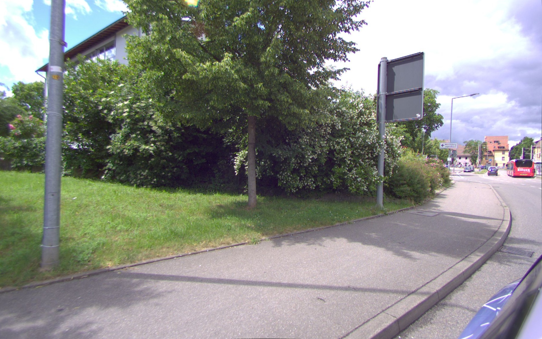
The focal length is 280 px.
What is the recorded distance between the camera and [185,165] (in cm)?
1364

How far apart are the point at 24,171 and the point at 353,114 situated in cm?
1520

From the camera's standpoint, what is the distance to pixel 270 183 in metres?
11.3

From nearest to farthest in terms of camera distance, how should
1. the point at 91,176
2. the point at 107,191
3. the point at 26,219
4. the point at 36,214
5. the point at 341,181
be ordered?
the point at 26,219 → the point at 36,214 → the point at 107,191 → the point at 341,181 → the point at 91,176

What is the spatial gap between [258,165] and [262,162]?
0.18 m

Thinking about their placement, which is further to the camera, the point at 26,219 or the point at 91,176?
the point at 91,176

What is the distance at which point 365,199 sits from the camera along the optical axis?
33.8 ft

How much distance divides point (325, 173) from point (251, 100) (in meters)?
5.43

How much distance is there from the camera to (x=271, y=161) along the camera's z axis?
10.4 m

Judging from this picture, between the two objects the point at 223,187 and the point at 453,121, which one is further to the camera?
the point at 453,121

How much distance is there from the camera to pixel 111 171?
496 inches

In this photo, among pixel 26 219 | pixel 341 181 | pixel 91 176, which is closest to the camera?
pixel 26 219

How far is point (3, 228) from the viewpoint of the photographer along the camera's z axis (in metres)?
4.56

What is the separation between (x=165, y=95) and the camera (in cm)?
653

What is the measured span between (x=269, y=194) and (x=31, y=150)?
1194 centimetres

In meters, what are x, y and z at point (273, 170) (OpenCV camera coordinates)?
(0.21, 0.14, 10.28)

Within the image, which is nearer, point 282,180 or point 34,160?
point 282,180

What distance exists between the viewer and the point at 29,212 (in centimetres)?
562

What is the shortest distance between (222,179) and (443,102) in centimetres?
5909

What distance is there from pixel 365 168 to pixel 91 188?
361 inches

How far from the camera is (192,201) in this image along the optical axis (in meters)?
8.00

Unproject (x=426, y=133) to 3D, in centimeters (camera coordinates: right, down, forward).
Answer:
(3698, -739, 6521)

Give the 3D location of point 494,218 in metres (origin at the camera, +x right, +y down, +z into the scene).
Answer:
(6.44, 1.42, 7.95)
